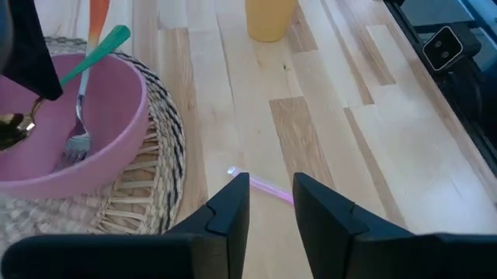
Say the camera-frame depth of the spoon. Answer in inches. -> It's 7.5 inches away.
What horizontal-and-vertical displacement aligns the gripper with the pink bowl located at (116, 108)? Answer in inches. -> That's 5.7 inches left and 0.1 inches up.
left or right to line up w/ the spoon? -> My answer: left.
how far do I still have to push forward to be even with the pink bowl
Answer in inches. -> About 6.0 inches.
